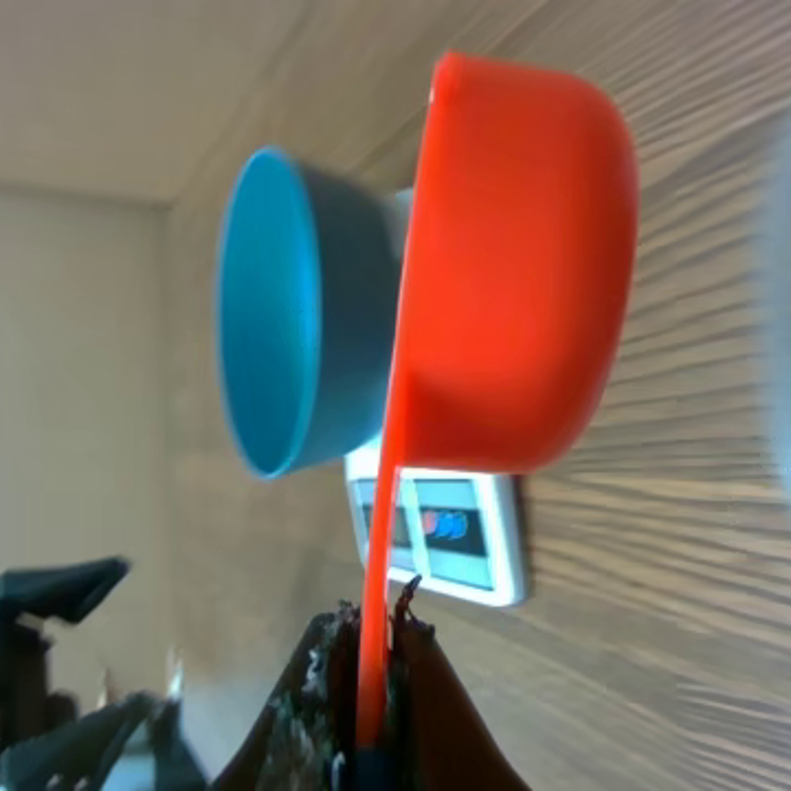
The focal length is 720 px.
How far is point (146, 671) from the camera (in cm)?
109.3
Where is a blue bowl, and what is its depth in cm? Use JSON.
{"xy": [330, 330], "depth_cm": 29.9}
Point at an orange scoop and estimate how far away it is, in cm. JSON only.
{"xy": [519, 242], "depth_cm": 9.1}
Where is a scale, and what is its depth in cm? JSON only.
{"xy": [455, 548], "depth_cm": 36.1}
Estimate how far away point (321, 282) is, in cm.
29.4
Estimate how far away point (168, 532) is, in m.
1.11
